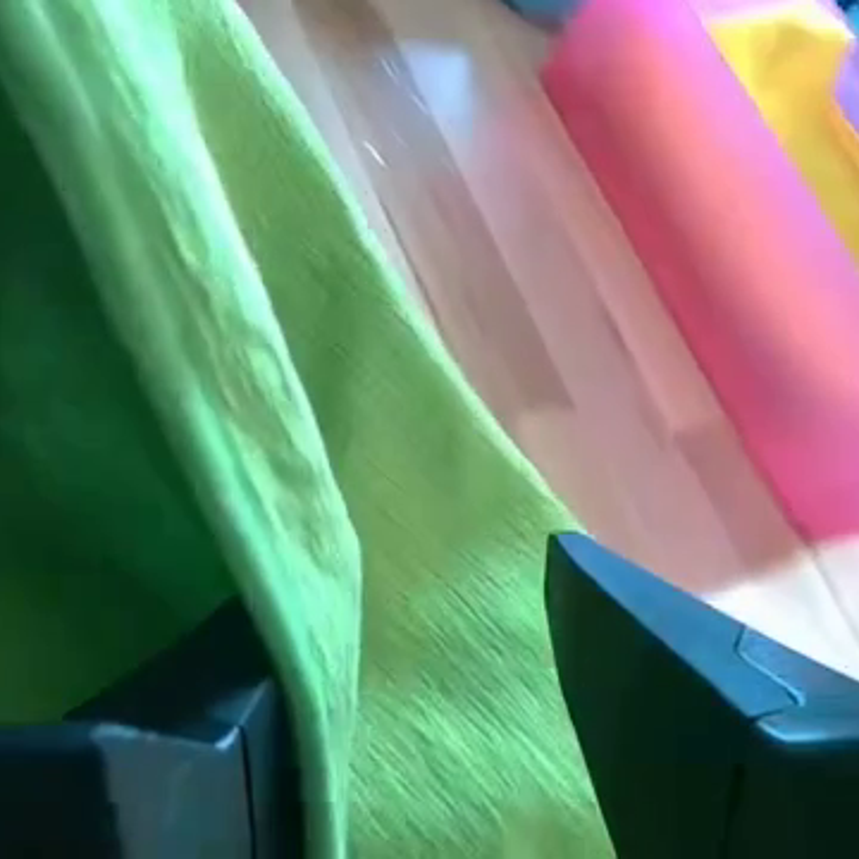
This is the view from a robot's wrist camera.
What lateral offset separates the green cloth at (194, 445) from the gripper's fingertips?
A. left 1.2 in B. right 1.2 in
A
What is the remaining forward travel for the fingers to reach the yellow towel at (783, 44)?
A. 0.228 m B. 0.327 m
B
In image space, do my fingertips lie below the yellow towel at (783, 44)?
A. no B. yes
B
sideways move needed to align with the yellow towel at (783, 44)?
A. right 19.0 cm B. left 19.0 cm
A
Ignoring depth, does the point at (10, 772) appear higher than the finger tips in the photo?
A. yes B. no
B
